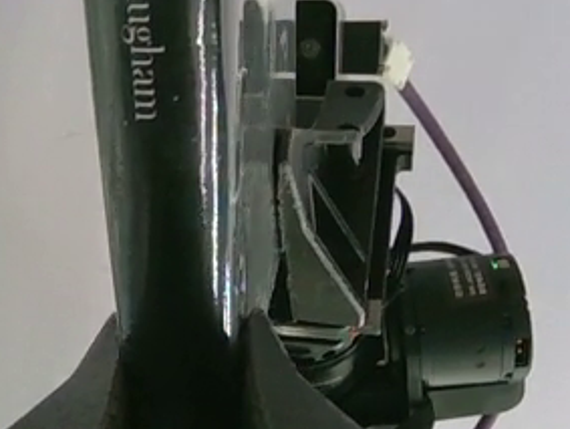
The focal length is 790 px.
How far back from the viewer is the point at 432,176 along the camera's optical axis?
0.78 m

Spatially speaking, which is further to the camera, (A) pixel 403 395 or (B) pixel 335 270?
(A) pixel 403 395

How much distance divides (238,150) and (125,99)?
2.0cm

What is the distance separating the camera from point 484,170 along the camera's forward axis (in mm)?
786

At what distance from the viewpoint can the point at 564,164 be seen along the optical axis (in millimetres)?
796

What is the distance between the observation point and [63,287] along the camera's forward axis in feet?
2.44

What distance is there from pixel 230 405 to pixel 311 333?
0.469 feet

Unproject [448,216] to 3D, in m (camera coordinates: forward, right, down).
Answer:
(0.783, 0.155, 0.002)

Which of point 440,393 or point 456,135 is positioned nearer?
point 440,393

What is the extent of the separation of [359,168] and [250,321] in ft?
0.51

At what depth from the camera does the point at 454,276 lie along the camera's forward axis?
1.139 feet

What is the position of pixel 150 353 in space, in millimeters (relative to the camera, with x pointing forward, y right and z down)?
(111, -19, 20)

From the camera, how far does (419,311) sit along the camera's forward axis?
0.34m

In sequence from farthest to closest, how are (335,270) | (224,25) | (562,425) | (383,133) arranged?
(562,425)
(383,133)
(335,270)
(224,25)

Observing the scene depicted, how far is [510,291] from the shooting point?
34.3 cm

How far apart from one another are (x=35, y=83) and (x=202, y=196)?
659 millimetres

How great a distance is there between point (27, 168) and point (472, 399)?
50.5 cm

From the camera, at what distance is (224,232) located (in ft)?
0.36

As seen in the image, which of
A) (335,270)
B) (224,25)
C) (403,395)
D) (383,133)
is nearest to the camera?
(224,25)

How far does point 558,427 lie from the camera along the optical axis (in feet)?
2.73

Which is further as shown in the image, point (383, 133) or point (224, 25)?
point (383, 133)

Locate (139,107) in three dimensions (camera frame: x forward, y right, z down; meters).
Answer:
(0.098, -0.018, -0.013)

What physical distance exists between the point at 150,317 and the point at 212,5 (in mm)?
43
